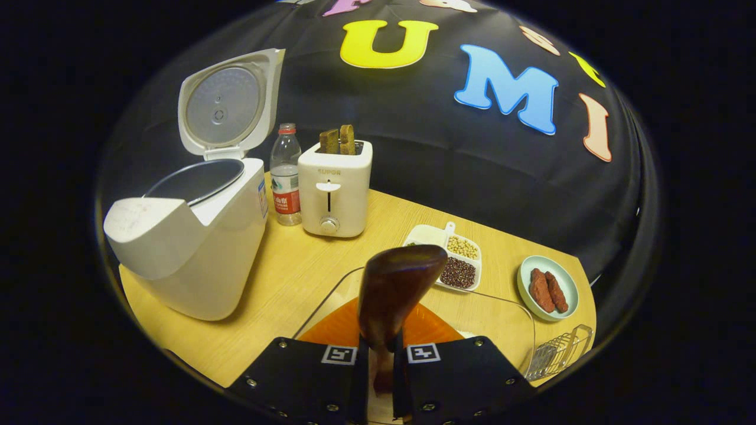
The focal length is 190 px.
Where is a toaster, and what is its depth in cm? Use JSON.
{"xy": [334, 173], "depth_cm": 26.8}
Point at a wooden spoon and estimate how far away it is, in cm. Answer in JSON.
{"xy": [403, 270], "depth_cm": 6.0}
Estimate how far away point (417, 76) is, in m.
0.400
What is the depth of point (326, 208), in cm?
30.3
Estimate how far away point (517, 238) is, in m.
0.416
